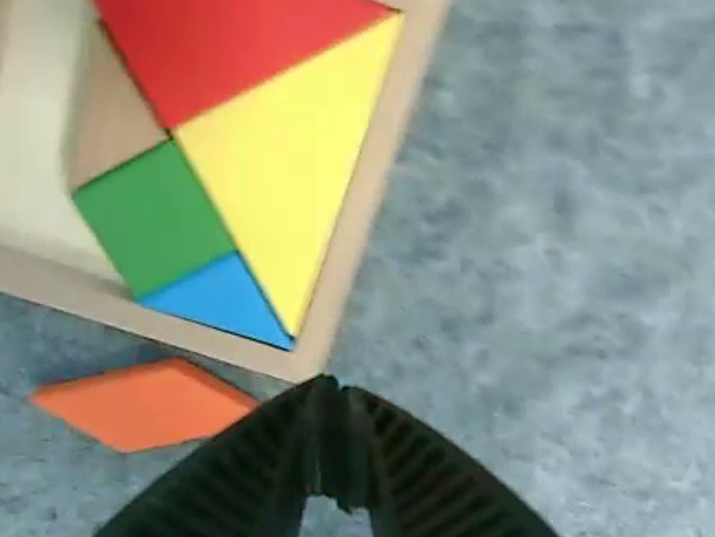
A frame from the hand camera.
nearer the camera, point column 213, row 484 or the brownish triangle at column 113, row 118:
point column 213, row 484
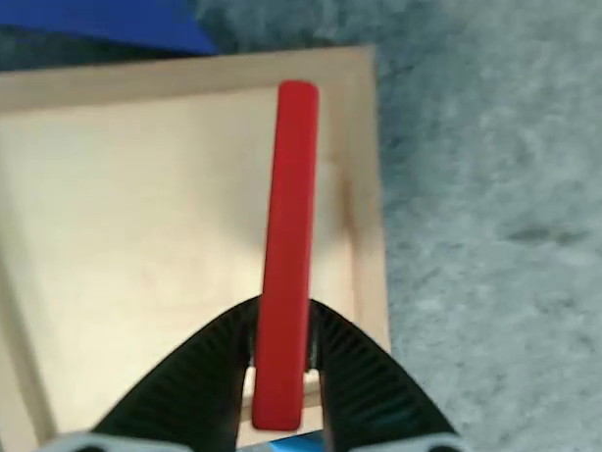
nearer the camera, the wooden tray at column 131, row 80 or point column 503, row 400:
the wooden tray at column 131, row 80
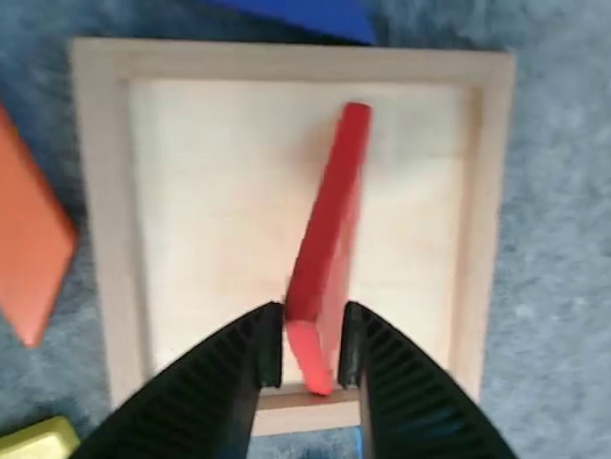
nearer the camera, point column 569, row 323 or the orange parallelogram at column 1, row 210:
the orange parallelogram at column 1, row 210
